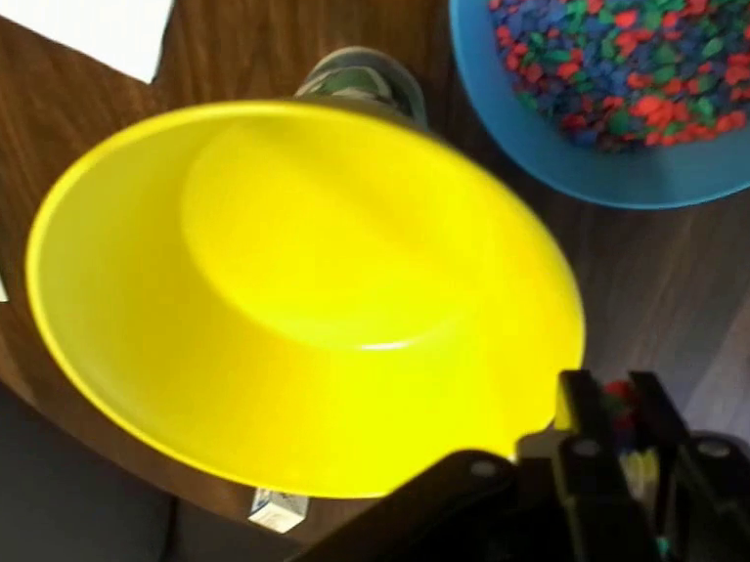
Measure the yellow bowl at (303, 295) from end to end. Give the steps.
True size ≈ 16.9 cm
Opposite edges: (29, 243), (580, 353)
Size in pixels = √((580 - 29)² + (353 - 243)²) = 562 px
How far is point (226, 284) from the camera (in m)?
0.298
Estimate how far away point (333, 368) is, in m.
0.320
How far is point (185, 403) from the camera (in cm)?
28.1
